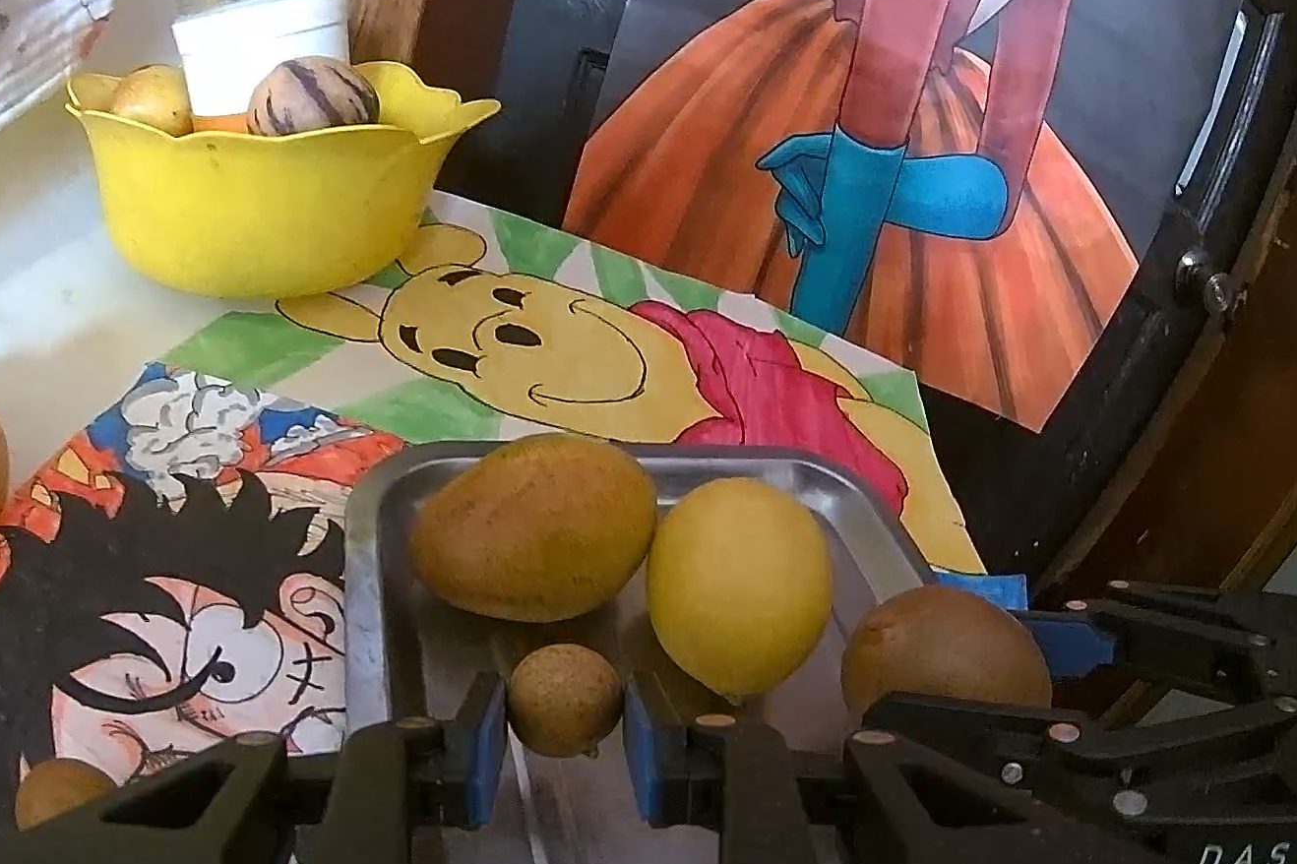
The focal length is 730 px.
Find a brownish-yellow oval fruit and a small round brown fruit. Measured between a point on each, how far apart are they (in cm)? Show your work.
Brownish-yellow oval fruit: at (533, 526), depth ≈ 19.3 cm
Small round brown fruit: at (563, 699), depth ≈ 13.5 cm
Gap across the image ≈ 3.3 cm
Depth gap = 19.3 − 13.5 = 5.8 cm
Distance = √(gap across the image² + depth gap²) = √(3.3² + 5.8²) = 6.7 cm
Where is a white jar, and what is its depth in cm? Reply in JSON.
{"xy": [263, 44], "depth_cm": 23.8}
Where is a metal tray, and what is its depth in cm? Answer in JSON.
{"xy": [371, 581], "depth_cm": 20.4}
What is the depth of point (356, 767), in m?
0.085
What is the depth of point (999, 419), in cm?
73.0
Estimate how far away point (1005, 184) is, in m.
0.566
